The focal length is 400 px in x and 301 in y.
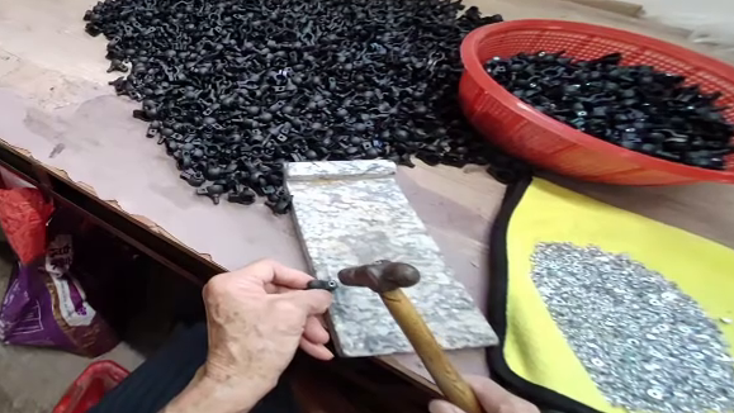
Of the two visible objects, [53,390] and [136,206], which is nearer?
[136,206]

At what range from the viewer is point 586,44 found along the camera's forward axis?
25.08 inches

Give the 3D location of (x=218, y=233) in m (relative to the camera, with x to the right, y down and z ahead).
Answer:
(-0.119, 0.035, 0.342)

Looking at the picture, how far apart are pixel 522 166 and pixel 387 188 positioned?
182 millimetres

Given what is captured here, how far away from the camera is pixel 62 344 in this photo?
703mm

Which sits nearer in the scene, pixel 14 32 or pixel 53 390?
pixel 14 32

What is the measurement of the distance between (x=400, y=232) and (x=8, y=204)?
1.534ft

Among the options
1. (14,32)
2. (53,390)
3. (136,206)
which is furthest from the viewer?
(53,390)

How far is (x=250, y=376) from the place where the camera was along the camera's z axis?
0.247 m

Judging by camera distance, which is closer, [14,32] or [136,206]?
[136,206]

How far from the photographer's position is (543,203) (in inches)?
19.92

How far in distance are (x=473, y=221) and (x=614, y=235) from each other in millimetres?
127

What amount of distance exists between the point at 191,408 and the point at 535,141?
424 millimetres

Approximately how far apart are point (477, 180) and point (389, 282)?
274 millimetres

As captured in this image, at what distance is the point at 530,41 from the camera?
0.613m

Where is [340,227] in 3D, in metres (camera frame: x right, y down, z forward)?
(-0.023, 0.024, 0.385)

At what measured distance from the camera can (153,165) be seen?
35.2 cm

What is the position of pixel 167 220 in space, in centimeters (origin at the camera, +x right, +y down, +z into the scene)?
(-16.3, 2.1, 32.8)

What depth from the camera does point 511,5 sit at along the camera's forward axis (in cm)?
86.7

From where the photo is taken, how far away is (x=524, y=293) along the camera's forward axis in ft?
1.358

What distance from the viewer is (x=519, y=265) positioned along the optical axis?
433 millimetres

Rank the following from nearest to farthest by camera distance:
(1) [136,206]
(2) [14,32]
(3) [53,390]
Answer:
(1) [136,206], (2) [14,32], (3) [53,390]

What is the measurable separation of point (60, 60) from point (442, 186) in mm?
485
